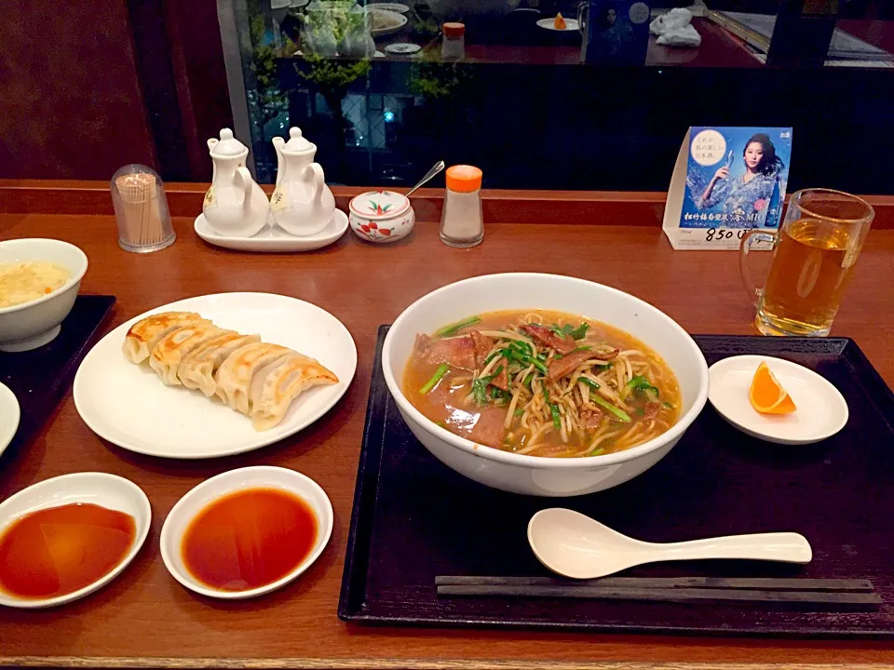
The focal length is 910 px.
Q1. depth check: the black chopsticks located at (x=677, y=591) beyond the white oval plate located at (x=199, y=416)?
A1. no

Q2. How far does the small white saucer located at (x=242, y=484) lie from the point of view of this shot (centimeters)?
A2. about 52.2 centimeters

Q3. What is the distance between the camera and the glass beer mug located at (x=807, y=261) (centimeters)?
A3. about 64.5 centimeters

Q4. Estimate how far from the lens the point at (x=139, y=245) is. (in centimeters)
A4. about 78.8 centimeters

